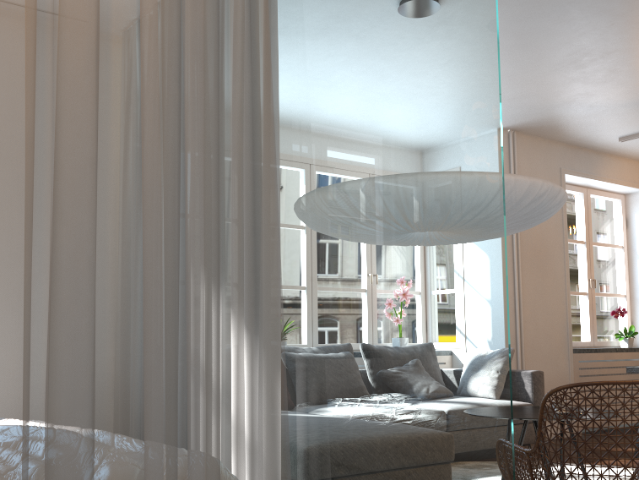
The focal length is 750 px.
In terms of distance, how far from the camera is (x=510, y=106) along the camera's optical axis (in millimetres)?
6195

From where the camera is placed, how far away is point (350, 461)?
8.96 feet

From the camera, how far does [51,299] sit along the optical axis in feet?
4.66

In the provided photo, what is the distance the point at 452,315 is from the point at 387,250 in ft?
1.25

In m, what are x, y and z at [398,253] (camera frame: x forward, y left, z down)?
(2.61, -0.28, 0.05)

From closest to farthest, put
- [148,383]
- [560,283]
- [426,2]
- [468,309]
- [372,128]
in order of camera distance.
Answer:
1. [148,383]
2. [468,309]
3. [426,2]
4. [372,128]
5. [560,283]

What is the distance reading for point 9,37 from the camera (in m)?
1.42

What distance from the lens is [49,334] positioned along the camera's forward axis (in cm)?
141

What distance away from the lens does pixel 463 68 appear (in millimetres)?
2436

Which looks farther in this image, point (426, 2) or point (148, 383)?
point (426, 2)

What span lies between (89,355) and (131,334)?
0.41ft

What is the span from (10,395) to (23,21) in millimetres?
709

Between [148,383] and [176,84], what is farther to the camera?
[176,84]

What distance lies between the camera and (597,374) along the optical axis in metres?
7.34

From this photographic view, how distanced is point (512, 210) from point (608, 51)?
2053mm

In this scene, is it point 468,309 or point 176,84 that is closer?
point 176,84

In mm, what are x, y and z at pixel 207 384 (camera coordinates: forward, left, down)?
(1560, 238, 307)

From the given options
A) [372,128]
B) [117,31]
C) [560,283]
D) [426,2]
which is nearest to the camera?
[117,31]

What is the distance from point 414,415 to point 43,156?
1.52m

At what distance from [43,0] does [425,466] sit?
5.80ft

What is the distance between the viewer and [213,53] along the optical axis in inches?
66.3

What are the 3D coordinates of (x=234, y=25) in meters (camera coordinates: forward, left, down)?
(1.76, 0.20, -0.50)

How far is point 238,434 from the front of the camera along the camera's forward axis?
1.62 m
